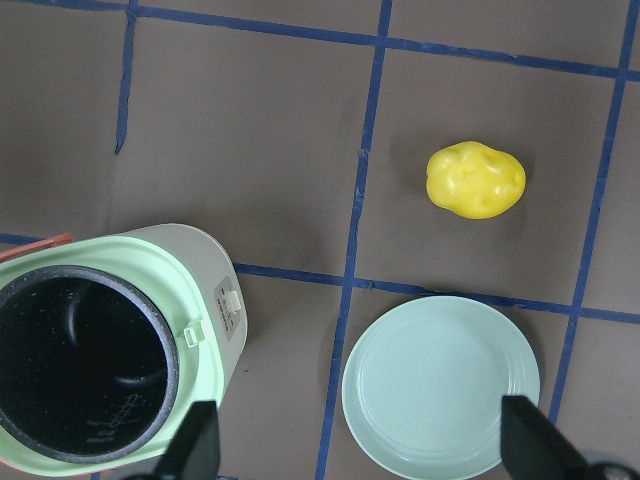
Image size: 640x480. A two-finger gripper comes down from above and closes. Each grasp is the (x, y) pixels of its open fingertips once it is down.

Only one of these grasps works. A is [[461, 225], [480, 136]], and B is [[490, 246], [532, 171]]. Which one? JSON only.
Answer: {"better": "A", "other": "slips"}

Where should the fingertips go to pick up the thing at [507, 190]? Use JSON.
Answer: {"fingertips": [[453, 225], [486, 137]]}

